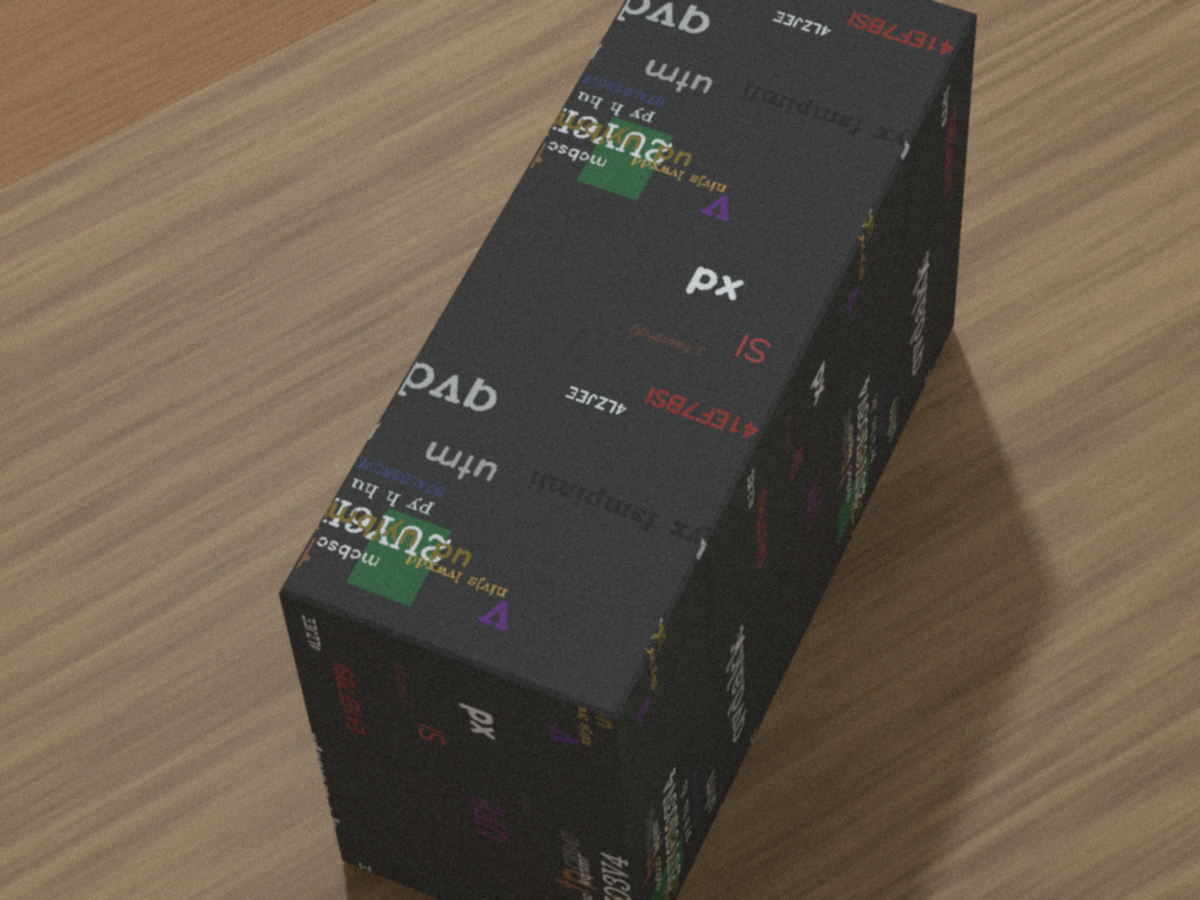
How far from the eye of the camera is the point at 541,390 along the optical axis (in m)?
0.565

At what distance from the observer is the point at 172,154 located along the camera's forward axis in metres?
0.723

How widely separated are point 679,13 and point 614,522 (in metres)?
0.110

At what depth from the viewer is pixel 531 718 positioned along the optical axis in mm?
543

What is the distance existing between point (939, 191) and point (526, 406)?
10.8cm

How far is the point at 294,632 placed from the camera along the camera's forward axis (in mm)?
556

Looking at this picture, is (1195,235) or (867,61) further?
(1195,235)

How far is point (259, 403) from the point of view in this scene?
27.02 inches

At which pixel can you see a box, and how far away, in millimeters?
(636, 448), 558 millimeters

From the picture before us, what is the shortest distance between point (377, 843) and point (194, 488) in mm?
99

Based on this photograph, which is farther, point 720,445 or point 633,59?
point 633,59

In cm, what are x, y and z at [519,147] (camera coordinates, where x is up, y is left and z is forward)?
(6.5, 1.7, 72.0)

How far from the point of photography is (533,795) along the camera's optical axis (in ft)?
1.859

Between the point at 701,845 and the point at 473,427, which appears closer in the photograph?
the point at 473,427

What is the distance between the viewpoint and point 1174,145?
2.339ft

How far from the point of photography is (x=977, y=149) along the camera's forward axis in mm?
715

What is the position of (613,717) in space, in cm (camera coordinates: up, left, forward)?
(-4.2, -0.2, 53.1)

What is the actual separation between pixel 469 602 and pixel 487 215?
0.183m
